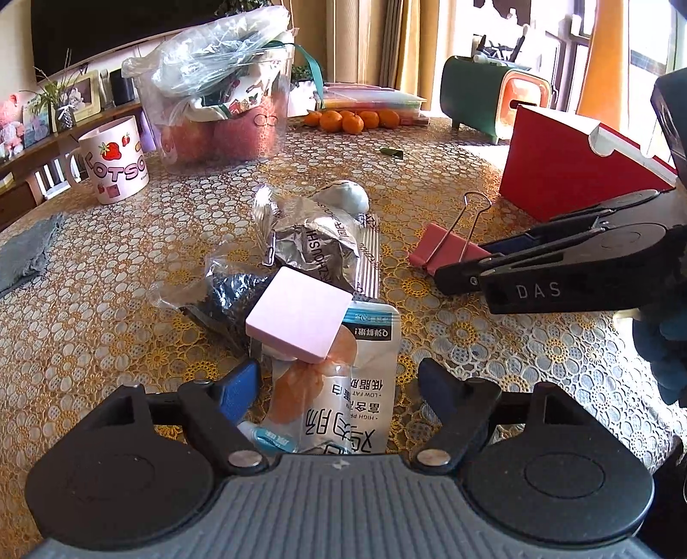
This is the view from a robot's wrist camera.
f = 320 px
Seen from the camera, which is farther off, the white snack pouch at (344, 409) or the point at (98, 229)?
the point at (98, 229)

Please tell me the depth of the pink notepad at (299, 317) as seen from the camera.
15.3 cm

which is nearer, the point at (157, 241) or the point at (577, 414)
the point at (577, 414)

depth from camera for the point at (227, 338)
17.5 cm

